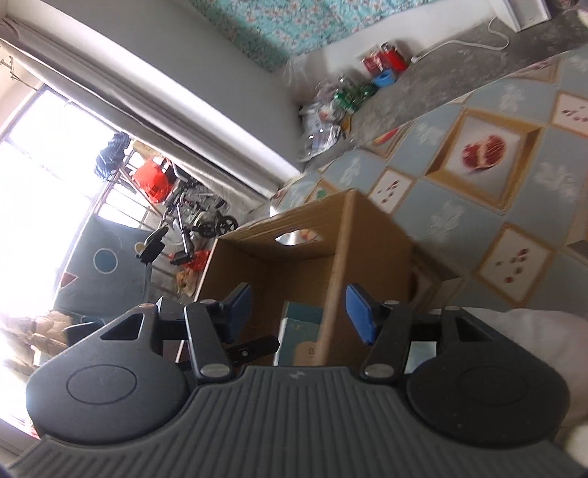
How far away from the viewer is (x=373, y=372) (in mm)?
59

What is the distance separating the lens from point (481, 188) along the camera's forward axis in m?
0.288

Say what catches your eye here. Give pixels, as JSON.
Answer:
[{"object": "fruit-patterned floor mat", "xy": [517, 153]}]

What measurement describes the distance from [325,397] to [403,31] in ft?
5.359

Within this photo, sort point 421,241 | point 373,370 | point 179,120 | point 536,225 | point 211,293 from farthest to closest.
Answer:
point 179,120, point 211,293, point 421,241, point 536,225, point 373,370

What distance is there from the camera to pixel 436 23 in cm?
99.5

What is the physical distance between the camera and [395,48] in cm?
119.1

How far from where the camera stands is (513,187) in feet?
0.827

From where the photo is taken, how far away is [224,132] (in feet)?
4.755

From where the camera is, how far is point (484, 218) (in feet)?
0.885

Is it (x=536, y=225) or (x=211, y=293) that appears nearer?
(x=536, y=225)

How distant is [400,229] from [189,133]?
1.360 meters

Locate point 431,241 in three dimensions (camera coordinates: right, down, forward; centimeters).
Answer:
(17.0, 0.3, 31.5)

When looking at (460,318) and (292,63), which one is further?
(292,63)

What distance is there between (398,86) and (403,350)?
1.724 m

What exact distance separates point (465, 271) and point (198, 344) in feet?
0.944

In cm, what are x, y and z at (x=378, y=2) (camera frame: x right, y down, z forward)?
(42.0, -119.4, 99.0)

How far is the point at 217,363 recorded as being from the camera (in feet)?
0.205
